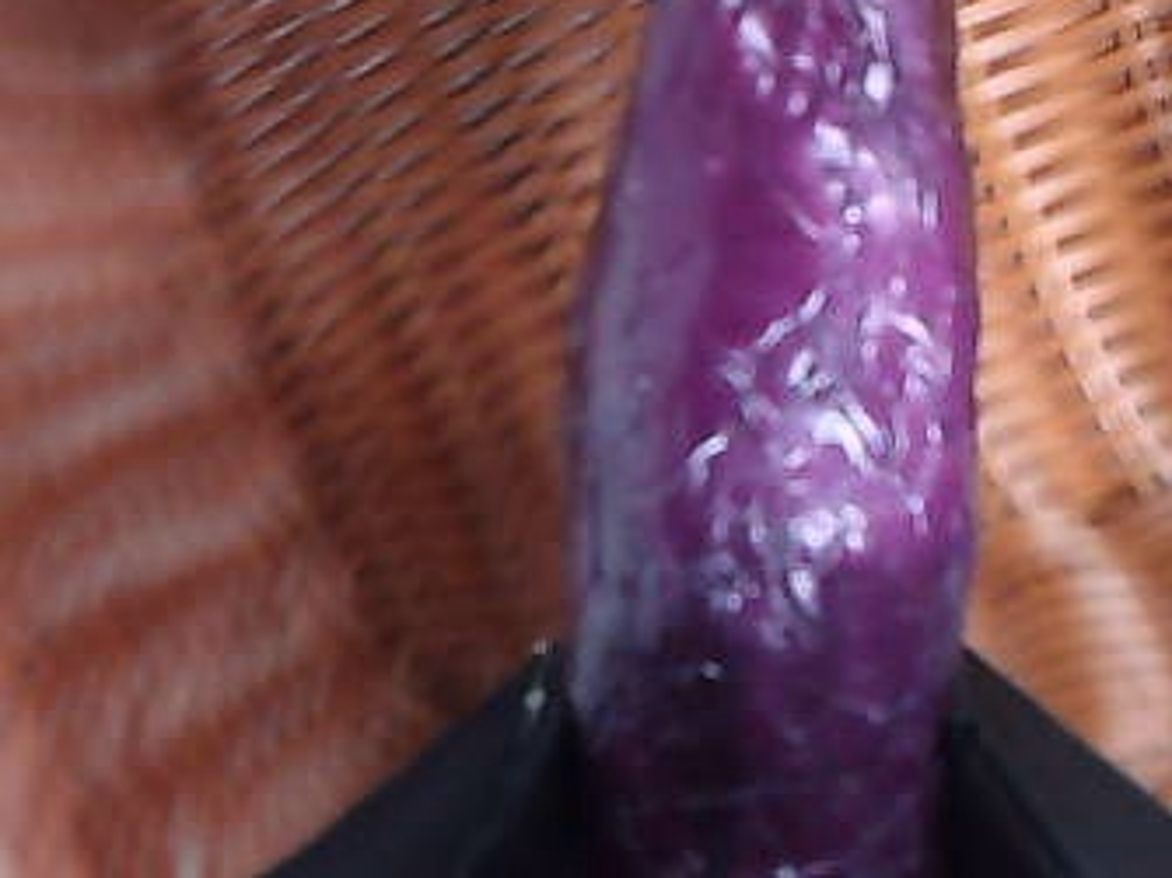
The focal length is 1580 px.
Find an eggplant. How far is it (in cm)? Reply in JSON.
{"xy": [778, 411], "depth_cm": 9.4}
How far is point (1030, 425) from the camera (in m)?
0.24
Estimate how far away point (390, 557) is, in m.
0.25
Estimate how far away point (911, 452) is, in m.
0.10
